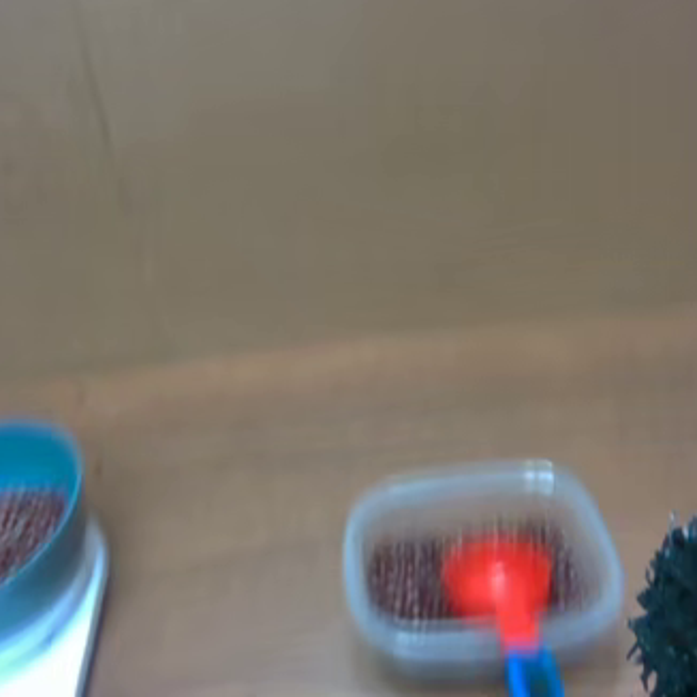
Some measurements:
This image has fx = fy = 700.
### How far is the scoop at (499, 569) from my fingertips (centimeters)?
36.8 centimeters.

